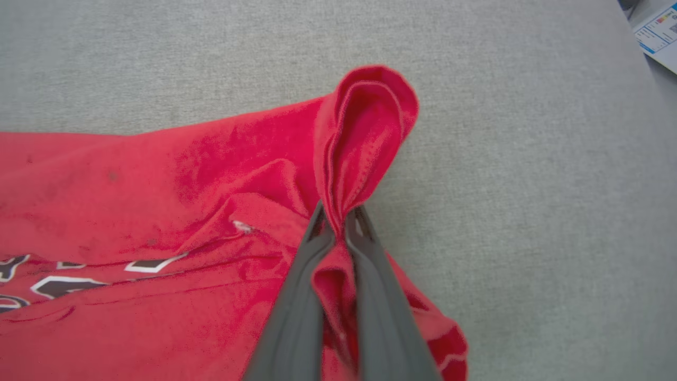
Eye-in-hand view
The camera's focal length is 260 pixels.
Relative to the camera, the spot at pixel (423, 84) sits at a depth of 6 in.
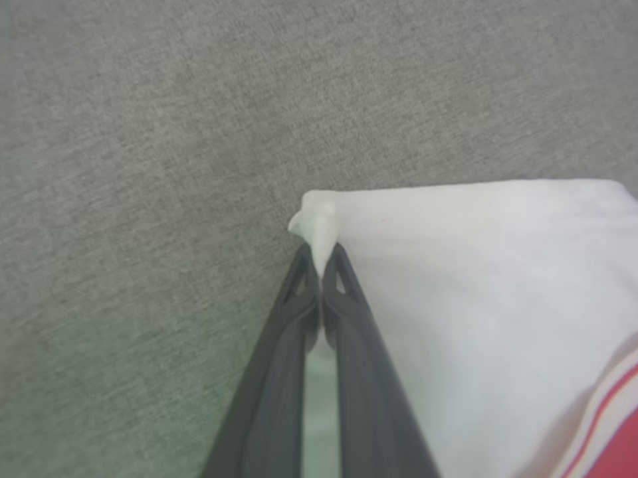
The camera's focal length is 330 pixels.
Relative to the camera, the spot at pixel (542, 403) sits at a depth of 4 in.
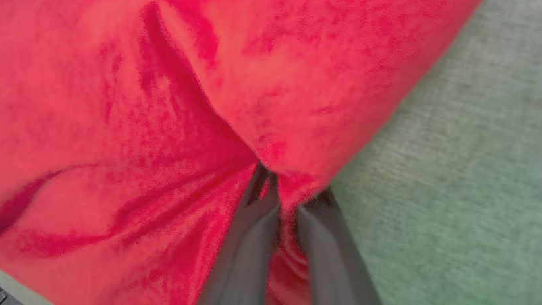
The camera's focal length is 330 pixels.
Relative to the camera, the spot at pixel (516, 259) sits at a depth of 3 in.
